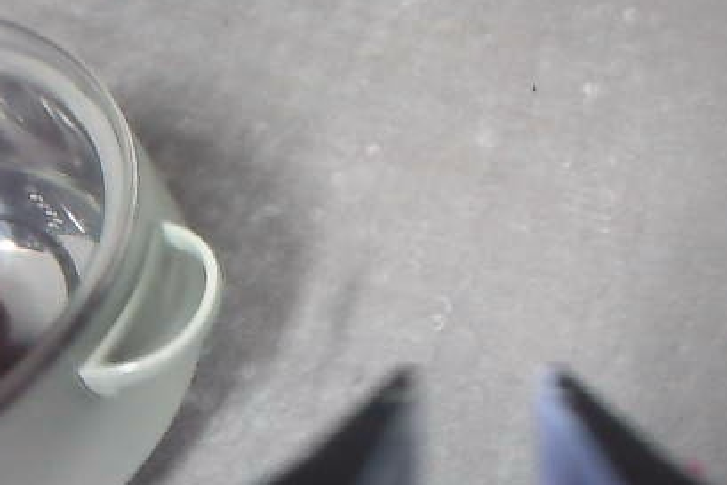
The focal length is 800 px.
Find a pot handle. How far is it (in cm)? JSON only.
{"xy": [107, 375], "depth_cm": 30.5}
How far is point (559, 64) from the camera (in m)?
0.569
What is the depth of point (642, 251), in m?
0.489
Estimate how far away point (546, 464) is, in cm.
12.6
